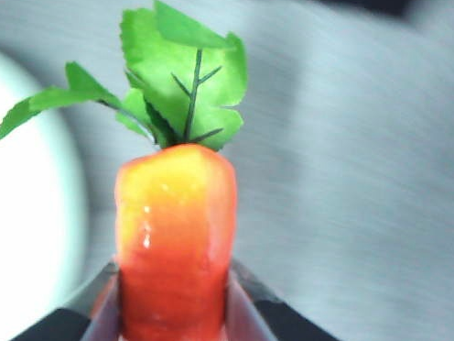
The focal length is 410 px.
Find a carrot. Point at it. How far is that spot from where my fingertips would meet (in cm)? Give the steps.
Where the fingertips would meet: at (173, 270), depth ≈ 13.4 cm
Carrot: at (176, 193), depth ≈ 10.6 cm
Forward = object depth − fingertip depth = 10.6 − 13.4 = -2.8 cm
Right of the fingertips ≈ 0.1 cm
Down from the fingertips ≈ -2.5 cm
Straight-line distance = √(forward² + right² + down²) = √((-2.8)² + 0.1² + (-2.5)²) = 3.8 cm
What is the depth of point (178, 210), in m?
0.11
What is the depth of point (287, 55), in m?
0.20
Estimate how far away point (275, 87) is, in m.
0.19
